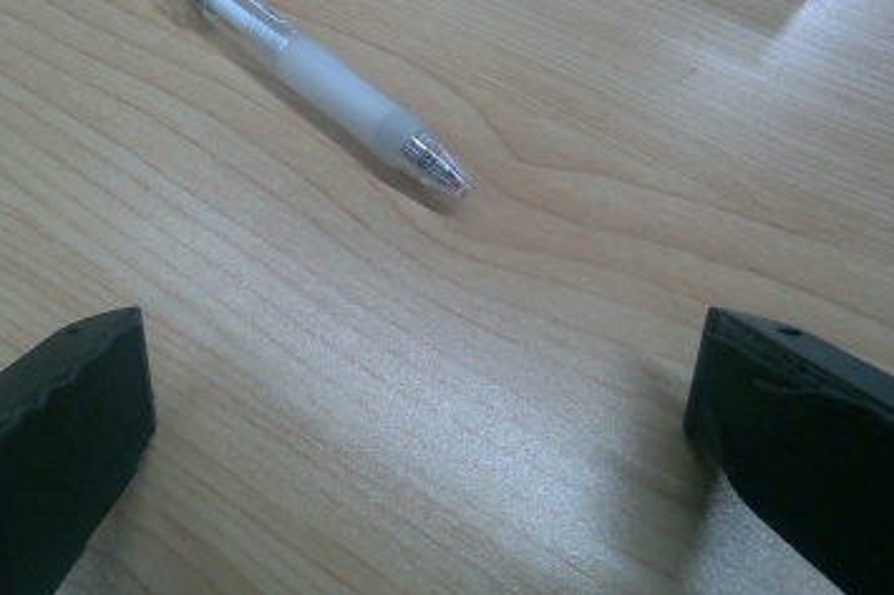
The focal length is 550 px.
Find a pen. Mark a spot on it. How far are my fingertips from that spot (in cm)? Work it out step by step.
Where the fingertips would meet: pixel (412, 326), depth ~ 11.2 cm
Pen: pixel (308, 69), depth ~ 12.4 cm
Ahead = object depth - fingertip depth = 12.4 - 11.2 = 1.2 cm
Right of the fingertips ~ -2.3 cm
Down from the fingertips ~ -5.8 cm
Total distance = sqrt(ahead**2 + right**2 + down**2) = sqrt(1.2**2 + (-2.3)**2 + (-5.8)**2) = 6.4 cm
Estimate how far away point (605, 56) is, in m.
0.138
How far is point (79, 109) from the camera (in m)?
0.131
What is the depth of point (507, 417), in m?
0.100
